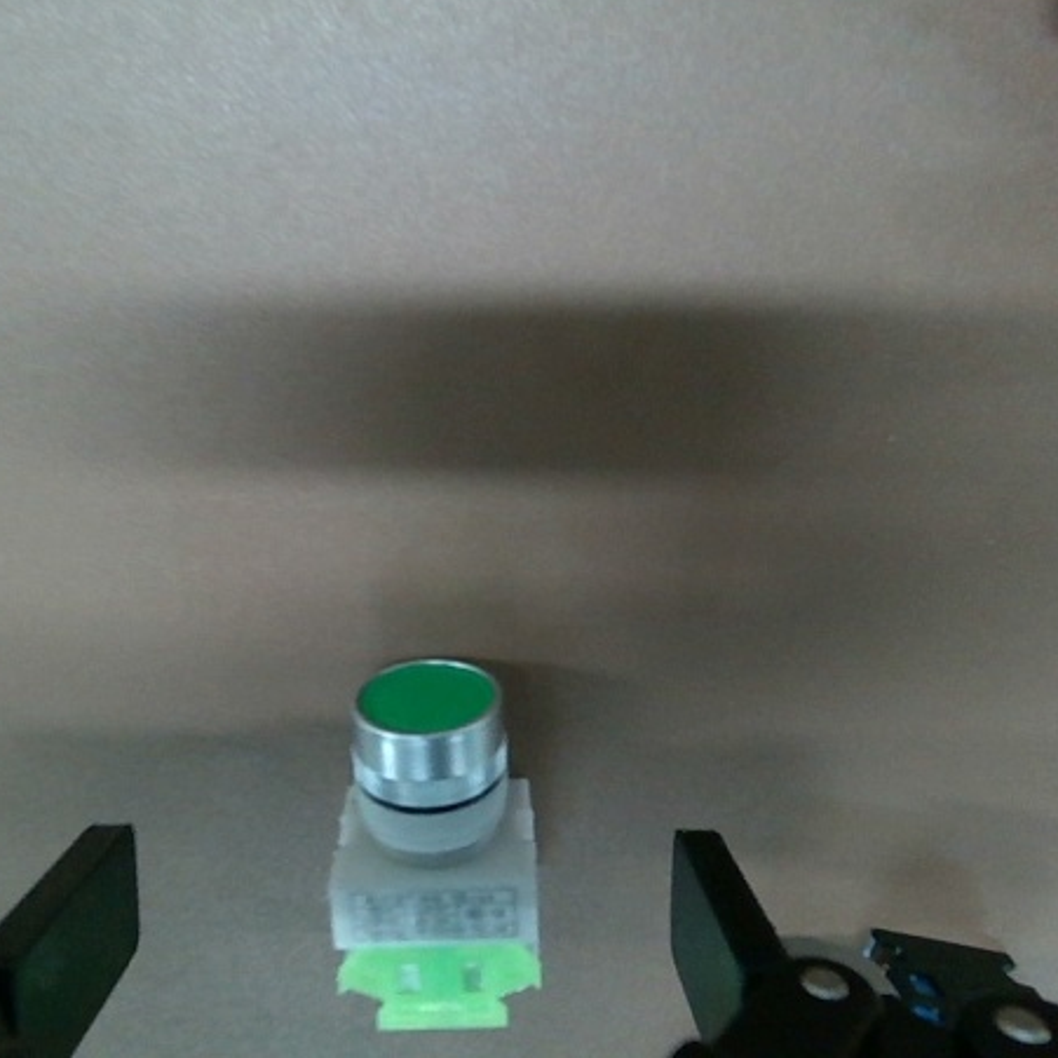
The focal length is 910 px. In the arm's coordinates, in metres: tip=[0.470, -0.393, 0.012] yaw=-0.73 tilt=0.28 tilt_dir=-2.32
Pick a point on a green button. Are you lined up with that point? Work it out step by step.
Green button: at (428, 836)
Going straight down, the gripper lands at: (407, 848)
Gap right in the image ≈ 0.004 m
Gap up in the image ≈ 0.003 m
Image right, in the arm's axes = (cos(yaw), sin(yaw)) = (cos(-0.73), sin(-0.73)) = (0.745, -0.667)
Image up, in the arm's axes = (-sin(yaw), cos(yaw)) = (0.667, 0.745)
Move = gap right · image right + gap up · image up = 0.004 · (0.745, -0.667) + 0.003 · (0.667, 0.745) = (0.005, 0.000) m
New position = tip + move = (0.470, -0.393) + (0.005, 0.000) = (0.475, -0.393) m
Distance to move = √(0.005² + 0.000²) = 0.005 m
Lined up (within 0.02 m)? 0.005 < 0.02, so yes
